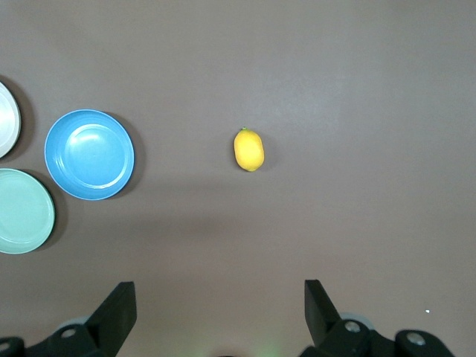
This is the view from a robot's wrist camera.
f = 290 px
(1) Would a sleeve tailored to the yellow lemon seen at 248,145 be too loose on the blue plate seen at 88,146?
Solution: No
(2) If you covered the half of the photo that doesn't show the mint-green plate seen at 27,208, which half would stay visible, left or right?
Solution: Left
